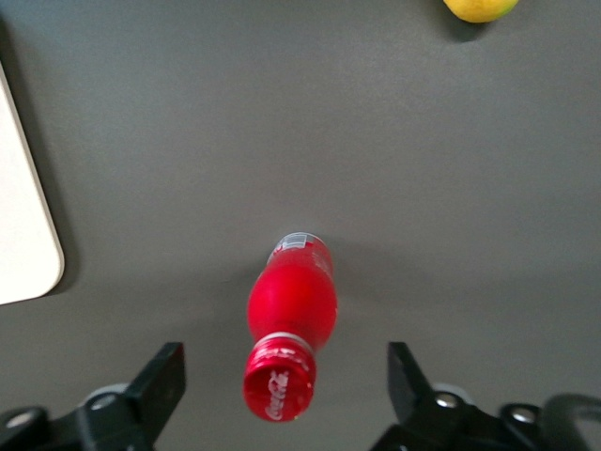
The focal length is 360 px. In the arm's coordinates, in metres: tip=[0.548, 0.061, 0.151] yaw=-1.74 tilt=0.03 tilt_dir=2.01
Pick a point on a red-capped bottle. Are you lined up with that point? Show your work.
Red-capped bottle: pixel (289, 319)
Spot straight below the gripper: (282, 350)
Offset right in the image ~ 0.003 m
Offset up in the image ~ 0.012 m
Image right, in the arm's axes = (cos(yaw), sin(yaw)) = (cos(-1.74), sin(-1.74)) = (-0.168, -0.986)
Image up, in the arm's axes = (-sin(yaw), cos(yaw)) = (0.986, -0.168)
Move = offset right * image right + offset up * image up = 0.003 * (-0.168, -0.986) + 0.012 * (0.986, -0.168) = (0.011, -0.005) m
Target = tip + move = (0.548, 0.061) + (0.011, -0.005) = (0.559, 0.056) m
Length of the move = sqrt(0.011**2 + (-0.005)**2) = 0.012 m
Lined up (within 0.02 m)? 0.012 < 0.02, so yes
